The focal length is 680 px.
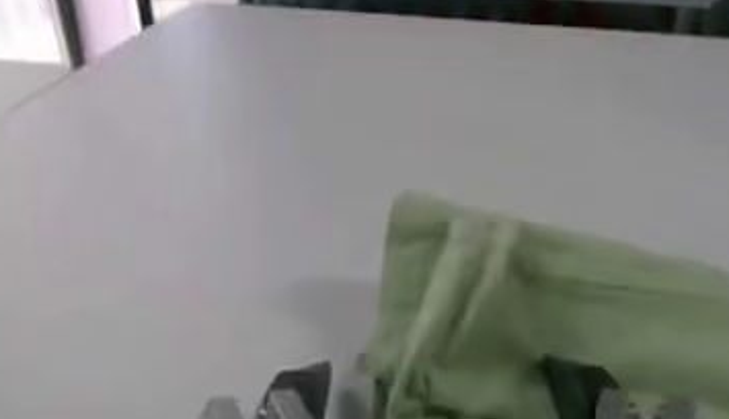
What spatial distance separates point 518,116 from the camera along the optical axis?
444 millimetres

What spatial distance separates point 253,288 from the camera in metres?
0.300

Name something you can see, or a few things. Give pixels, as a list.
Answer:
- shirt (666, 362)

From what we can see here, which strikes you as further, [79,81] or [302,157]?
[79,81]

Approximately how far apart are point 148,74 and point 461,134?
0.805 ft

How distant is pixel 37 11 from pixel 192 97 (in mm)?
1785

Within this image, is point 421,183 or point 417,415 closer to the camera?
point 417,415

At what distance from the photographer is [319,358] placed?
0.263 meters

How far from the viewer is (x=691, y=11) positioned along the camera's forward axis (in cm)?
114.4

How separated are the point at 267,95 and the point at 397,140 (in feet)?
0.370

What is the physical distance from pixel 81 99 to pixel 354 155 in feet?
0.676

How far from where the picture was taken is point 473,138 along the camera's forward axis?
0.418m

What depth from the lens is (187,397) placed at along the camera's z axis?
248 millimetres

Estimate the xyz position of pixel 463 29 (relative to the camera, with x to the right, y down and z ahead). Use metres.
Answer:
(0.087, -0.157, 0.586)

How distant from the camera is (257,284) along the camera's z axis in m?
0.303

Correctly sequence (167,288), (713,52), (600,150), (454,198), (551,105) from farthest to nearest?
(713,52), (551,105), (600,150), (454,198), (167,288)

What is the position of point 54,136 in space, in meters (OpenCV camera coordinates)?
(-0.192, -0.045, 0.429)

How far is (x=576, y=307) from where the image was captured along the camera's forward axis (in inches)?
10.54
